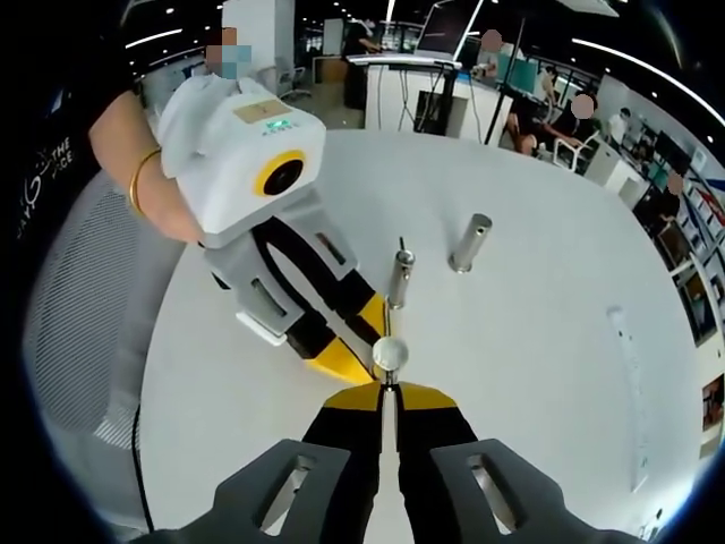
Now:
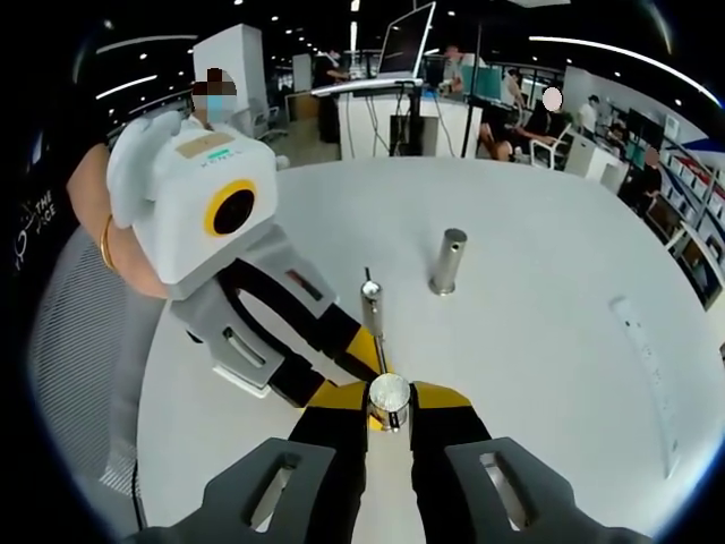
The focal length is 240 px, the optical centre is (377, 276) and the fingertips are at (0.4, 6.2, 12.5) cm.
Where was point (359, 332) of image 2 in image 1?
[373, 299]
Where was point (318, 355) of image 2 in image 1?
[332, 314]
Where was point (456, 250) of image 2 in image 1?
[481, 234]
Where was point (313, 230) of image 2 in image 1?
[343, 195]
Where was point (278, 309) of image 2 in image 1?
[302, 268]
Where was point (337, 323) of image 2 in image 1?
[354, 288]
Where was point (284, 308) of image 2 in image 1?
[309, 267]
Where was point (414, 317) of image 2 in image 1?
[431, 289]
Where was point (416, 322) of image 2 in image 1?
[433, 294]
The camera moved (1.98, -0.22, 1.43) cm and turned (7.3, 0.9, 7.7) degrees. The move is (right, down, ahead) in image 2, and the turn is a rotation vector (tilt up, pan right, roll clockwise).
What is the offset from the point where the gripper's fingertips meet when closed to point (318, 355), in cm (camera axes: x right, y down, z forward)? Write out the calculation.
Match in image 1: (332, 314)
Lens distortion: too large to triangulate
Depth by eye ≈ 18.4 cm
Right of the camera ≈ -4.8 cm
Down from the camera ≈ 6.4 cm
Offset = (right, down, depth) − fingertips = (-4.8, 6.4, 18.4) − (0.4, 6.2, 12.5) = (-5.2, 0.2, 5.9) cm
Is that point where the fingertips would close? no
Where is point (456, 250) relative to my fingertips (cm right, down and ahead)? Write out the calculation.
Match in image 1: (481, 234)
Lens distortion: too large to triangulate
Depth by eye ≈ 18.5 cm
Right of the camera ≈ 6.4 cm
Down from the camera ≈ -2.0 cm
Offset = (right, down, depth) − fingertips = (6.4, -2.0, 18.5) − (0.4, 6.2, 12.5) = (6.0, -8.2, 6.0) cm
Is that point where the fingertips would close? no
